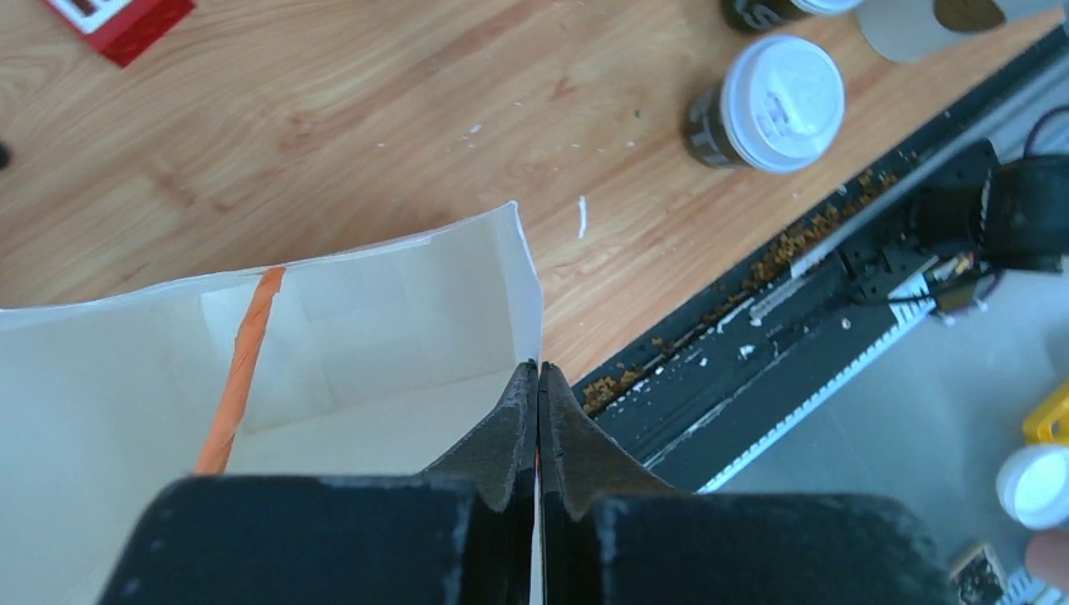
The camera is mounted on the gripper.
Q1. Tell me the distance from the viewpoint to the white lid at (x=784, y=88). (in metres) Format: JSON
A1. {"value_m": 0.359}

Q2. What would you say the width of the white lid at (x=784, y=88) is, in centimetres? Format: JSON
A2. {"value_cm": 8.8}

